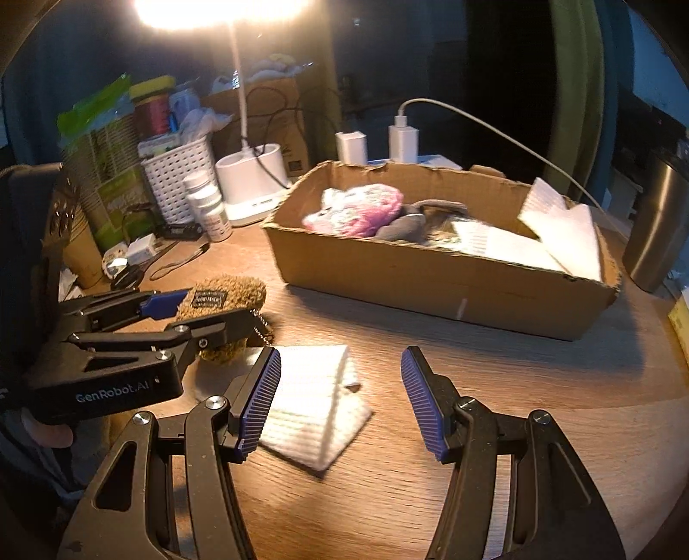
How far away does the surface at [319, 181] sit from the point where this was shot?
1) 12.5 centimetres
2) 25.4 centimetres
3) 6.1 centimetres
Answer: 2
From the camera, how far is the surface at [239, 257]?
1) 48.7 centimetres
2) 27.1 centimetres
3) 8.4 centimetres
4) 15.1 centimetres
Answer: 2
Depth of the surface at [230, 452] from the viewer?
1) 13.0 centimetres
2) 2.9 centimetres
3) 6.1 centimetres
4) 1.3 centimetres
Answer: 3
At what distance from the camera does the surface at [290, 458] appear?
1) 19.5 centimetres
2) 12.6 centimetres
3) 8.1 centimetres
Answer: 2
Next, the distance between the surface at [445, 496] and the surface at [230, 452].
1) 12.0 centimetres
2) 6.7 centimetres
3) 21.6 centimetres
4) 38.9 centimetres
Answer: 1
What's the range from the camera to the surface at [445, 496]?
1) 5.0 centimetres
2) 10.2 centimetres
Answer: 2
